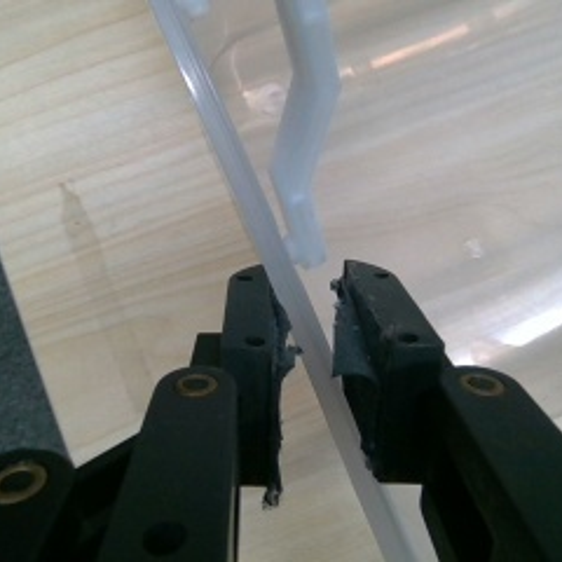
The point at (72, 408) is 0 cm above the table.
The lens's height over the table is 18 cm.
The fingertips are 7 cm off the table.
